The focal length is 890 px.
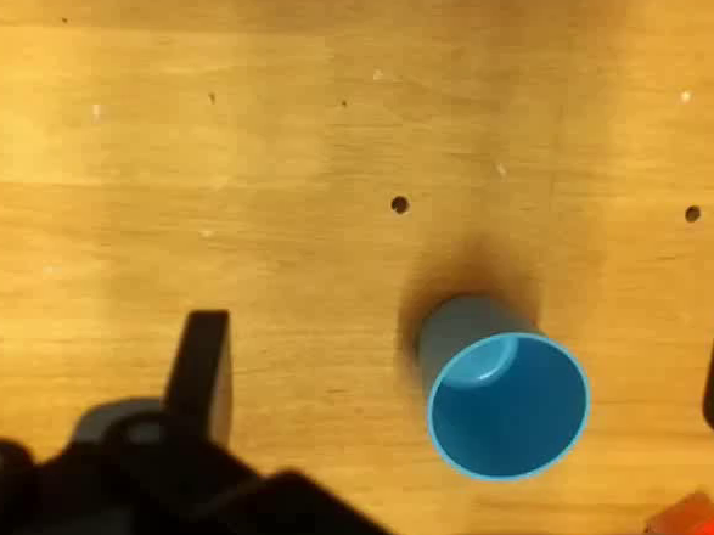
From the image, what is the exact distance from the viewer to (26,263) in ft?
1.559

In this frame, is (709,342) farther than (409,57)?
Yes

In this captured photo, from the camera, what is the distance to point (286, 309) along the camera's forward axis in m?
0.497

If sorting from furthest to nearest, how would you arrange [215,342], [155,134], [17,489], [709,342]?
[709,342] > [155,134] > [215,342] > [17,489]

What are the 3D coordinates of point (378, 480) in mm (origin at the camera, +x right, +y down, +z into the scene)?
(13, 128, 534)

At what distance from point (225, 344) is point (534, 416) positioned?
359mm

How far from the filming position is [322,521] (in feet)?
0.294

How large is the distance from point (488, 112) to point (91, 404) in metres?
0.274

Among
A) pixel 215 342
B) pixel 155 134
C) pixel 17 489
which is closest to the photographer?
pixel 17 489

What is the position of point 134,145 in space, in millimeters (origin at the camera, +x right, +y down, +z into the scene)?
(-117, -64, 463)

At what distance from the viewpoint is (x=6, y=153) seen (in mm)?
458

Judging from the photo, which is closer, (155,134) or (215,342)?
(215,342)

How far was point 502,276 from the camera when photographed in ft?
1.657

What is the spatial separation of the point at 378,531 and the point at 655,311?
0.463 metres

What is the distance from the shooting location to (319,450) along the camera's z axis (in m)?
0.525

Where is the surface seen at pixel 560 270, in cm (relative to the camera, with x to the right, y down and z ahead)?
(11.4, 0.2, 50.7)

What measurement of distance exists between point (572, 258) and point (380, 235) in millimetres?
110

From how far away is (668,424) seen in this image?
544mm

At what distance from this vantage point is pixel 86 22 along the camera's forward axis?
1.455ft

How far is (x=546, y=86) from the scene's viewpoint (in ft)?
1.564

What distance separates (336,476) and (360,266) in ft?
0.429

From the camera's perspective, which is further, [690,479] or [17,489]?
[690,479]

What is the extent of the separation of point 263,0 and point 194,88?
0.057 metres
